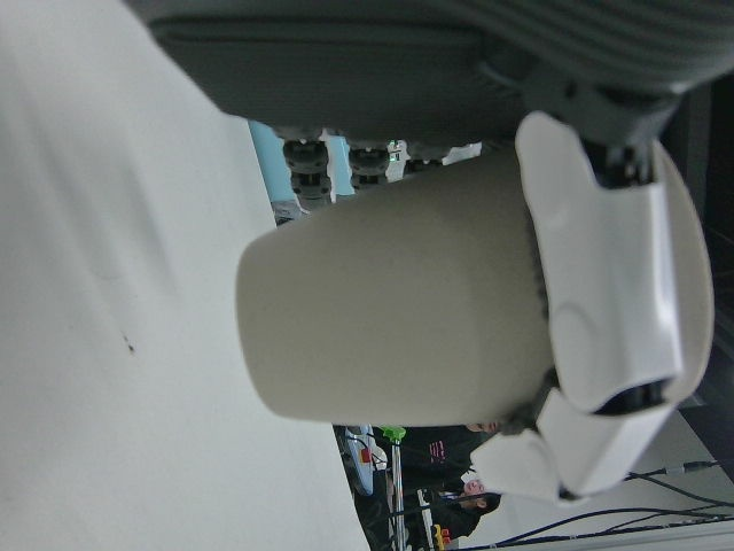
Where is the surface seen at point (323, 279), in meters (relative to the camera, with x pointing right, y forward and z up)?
(-0.010, 0.117, -0.001)

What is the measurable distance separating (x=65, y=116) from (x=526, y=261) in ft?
0.753

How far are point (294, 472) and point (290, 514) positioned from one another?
0.128 ft

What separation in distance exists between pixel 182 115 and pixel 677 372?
1.195 feet

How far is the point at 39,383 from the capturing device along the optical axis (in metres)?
0.199

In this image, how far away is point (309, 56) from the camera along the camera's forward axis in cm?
7.4

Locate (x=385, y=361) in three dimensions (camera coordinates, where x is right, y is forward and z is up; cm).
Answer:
(0.4, 11.1, -1.8)

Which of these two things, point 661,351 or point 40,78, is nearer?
point 661,351

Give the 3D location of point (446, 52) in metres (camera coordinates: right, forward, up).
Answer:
(0.011, 0.072, 0.030)

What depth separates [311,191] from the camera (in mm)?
173

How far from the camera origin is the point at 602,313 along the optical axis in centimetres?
7.6

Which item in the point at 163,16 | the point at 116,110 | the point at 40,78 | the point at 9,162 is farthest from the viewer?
the point at 116,110

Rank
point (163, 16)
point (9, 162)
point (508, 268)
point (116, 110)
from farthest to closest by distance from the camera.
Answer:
1. point (116, 110)
2. point (9, 162)
3. point (508, 268)
4. point (163, 16)

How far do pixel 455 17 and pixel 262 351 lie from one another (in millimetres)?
86

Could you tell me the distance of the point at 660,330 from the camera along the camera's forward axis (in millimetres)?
75

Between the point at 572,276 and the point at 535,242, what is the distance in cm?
1.9

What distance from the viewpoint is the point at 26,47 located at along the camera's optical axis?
0.731ft

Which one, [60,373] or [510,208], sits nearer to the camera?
[510,208]

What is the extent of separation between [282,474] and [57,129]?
0.325 m

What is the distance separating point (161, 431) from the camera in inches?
10.88

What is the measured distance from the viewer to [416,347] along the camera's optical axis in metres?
0.107

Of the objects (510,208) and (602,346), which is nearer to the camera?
(602,346)

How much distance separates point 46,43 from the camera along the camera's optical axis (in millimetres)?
236
